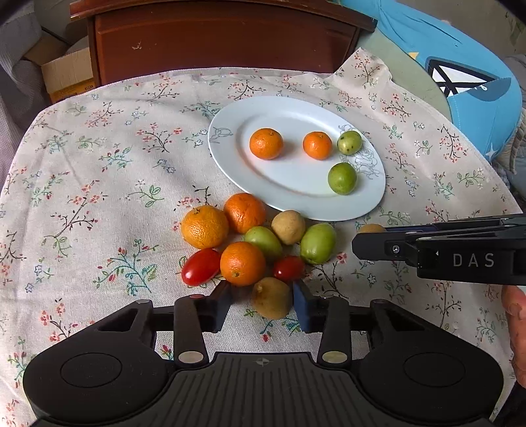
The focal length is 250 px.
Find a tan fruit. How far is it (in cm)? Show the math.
Position in the image: (288, 227)
Edge pixels: (278, 213), (300, 239)
Span in the image = sqrt((300 - 278)**2 + (239 - 213)**2) = 34 px
Real span ~ 2.5 cm
Distance from the camera = focal length * real span / span in the image = 250 * 2.5 / 34 = 18.4 cm
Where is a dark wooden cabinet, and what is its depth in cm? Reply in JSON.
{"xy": [223, 36], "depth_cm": 28.1}
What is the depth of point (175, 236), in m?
0.183
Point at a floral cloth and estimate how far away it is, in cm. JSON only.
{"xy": [98, 196], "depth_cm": 18.6}
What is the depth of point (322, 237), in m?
0.178
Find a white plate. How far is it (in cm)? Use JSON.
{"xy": [289, 204], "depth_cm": 20.5}
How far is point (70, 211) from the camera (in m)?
0.171
